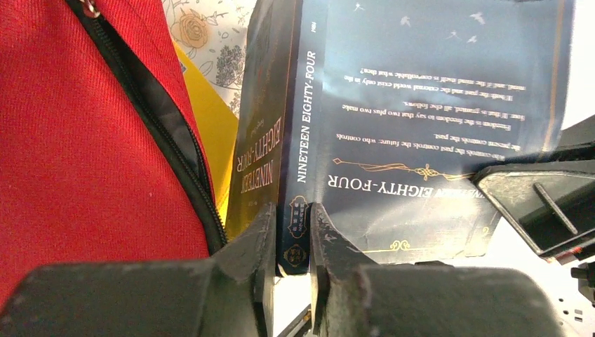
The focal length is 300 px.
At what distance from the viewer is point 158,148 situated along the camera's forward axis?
140mm

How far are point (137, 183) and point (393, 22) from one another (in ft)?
0.50

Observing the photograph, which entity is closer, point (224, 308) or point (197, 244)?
point (224, 308)

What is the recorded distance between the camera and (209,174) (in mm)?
147

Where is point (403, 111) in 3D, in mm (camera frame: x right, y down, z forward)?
(57, -33, 164)

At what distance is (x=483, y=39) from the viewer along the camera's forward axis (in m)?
0.17

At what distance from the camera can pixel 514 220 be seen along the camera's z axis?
0.577 ft

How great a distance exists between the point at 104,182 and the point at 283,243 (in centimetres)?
8.7

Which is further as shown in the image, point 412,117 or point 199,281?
point 412,117

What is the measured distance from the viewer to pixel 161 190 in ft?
0.46

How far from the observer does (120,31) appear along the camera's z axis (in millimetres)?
137

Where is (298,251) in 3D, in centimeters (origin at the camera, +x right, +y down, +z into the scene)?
(0.0, 3.4, 12.7)

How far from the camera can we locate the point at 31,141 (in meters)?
0.13

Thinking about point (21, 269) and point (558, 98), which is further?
point (558, 98)

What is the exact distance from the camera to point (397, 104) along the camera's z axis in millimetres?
164

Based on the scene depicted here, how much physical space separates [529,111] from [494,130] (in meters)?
0.03

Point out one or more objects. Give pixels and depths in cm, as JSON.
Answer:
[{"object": "bag", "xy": [70, 140], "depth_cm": 13.2}]

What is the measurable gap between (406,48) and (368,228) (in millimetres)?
100
